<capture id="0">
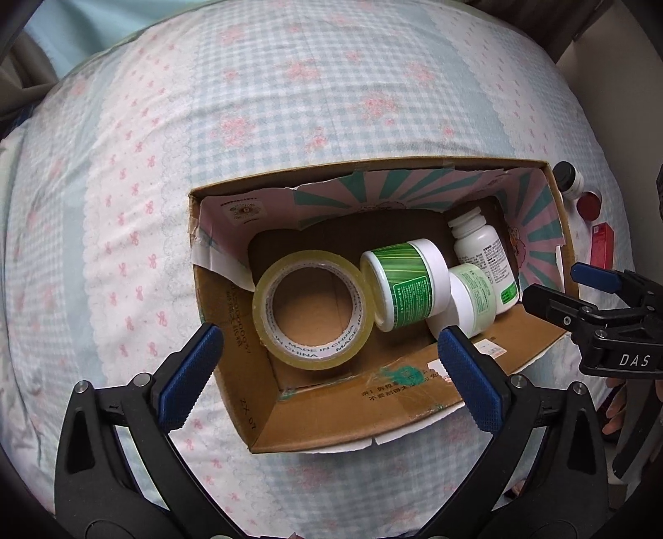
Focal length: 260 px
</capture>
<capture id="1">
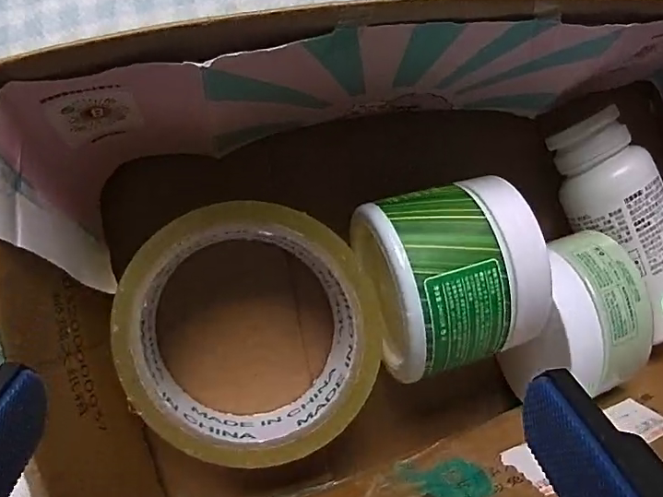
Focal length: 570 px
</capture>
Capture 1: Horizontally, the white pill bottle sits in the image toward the right.
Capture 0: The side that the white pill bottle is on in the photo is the right.
